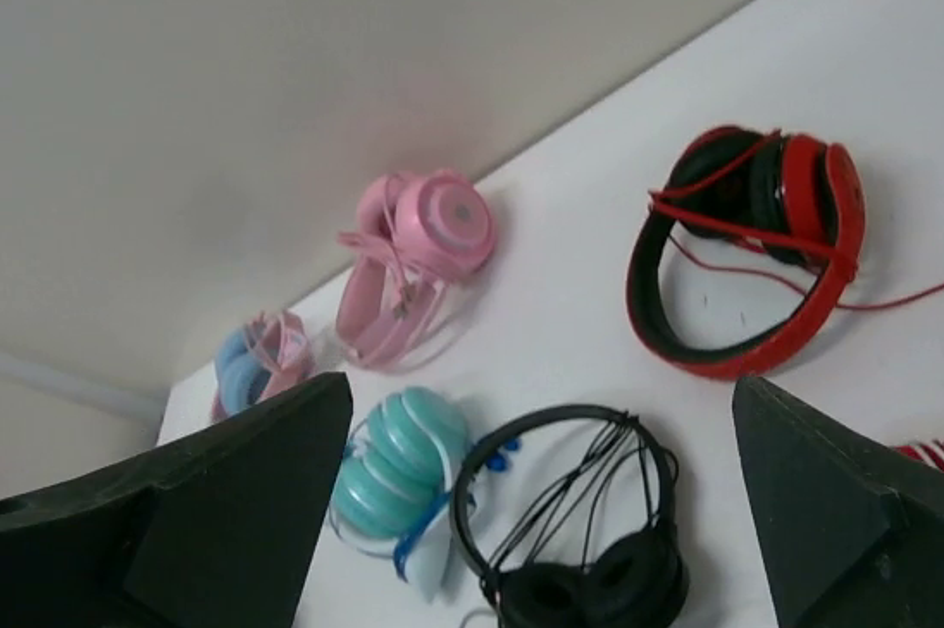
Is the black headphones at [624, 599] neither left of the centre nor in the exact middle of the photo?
yes
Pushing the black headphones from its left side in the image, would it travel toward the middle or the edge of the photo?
the edge
